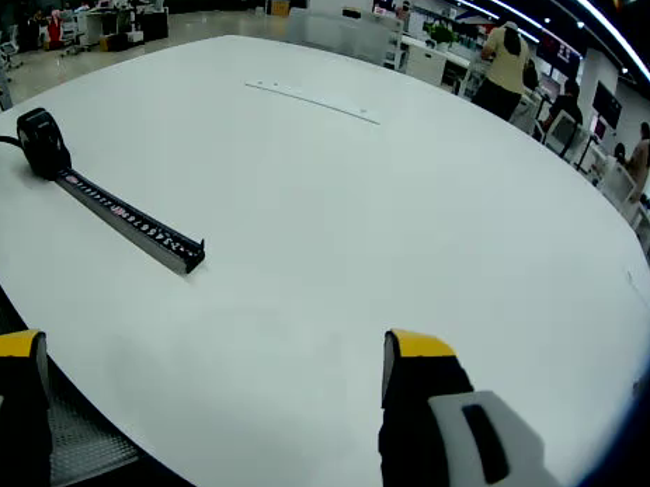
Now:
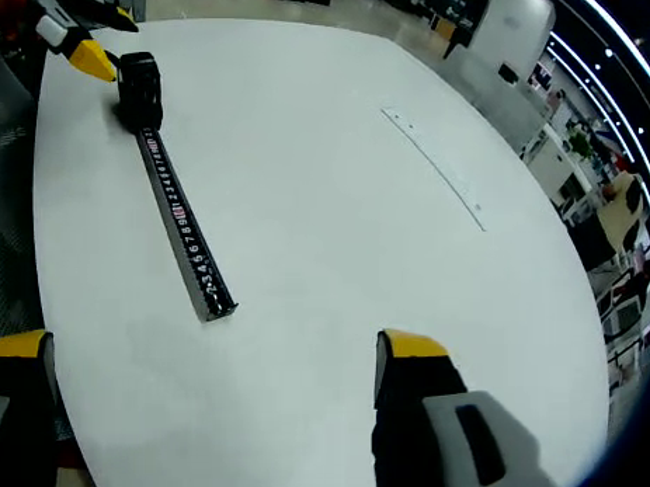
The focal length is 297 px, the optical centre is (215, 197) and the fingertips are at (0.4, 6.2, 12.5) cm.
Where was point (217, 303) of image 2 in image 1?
[186, 252]
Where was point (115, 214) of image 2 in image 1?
[66, 238]
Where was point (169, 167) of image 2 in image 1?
[93, 186]
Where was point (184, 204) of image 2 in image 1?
[119, 203]
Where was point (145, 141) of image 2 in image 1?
[64, 180]
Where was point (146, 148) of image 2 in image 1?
[67, 184]
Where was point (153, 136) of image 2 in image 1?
[69, 173]
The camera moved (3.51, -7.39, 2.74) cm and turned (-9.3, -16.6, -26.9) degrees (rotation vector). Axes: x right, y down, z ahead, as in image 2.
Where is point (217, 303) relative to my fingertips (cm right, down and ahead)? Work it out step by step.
Match in image 1: (186, 252)
Lens distortion: small
Without the rotation = (186, 252) rotated by (9.3, 16.6, 26.9) degrees = (259, 206)
Parallax in y = 206 − 303 = -97 px
Pixels from centre = 206 − 197 = 9 px
Depth = (focal length × move down − pixels from centre × move ahead) / parallax = (297 × (-7.39) − 9 × 2.74) / (-97) = (-2194.83 − 24.66) / (-97) = -2219.49 / (-97) = 22.9 cm
Right of the camera ≈ 0.1 cm
Down from the camera ≈ 8.5 cm
From the fingertips = (right, down, depth) − fingertips = (0.1, 8.5, 22.9) − (0.4, 6.2, 12.5) = (-0.3, 2.3, 10.4) cm
Between the fingers? no
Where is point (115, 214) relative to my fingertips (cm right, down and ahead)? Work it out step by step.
Match in image 1: (66, 238)
Lens distortion: noticeable, but triangulation still works here
Without the rotation = (66, 238) rotated by (9.3, 16.6, 26.9) degrees = (168, 143)
Parallax in y = 143 − 214 = -71 px
Pixels from centre = 143 − 197 = -54 px
Depth = (focal length × move down − pixels from centre × move ahead) / parallax = (297 × (-7.39) − (-54) × 2.74) / (-71) = (-2194.83 − (-147.96)) / (-71) = -2046.87 / (-71) = 28.8 cm
Right of the camera ≈ -10.1 cm
Down from the camera ≈ 1.7 cm
From the fingertips = (right, down, depth) − fingertips = (-10.1, 1.7, 28.8) − (0.4, 6.2, 12.5) = (-10.5, -4.5, 16.3) cm
Between the fingers? no
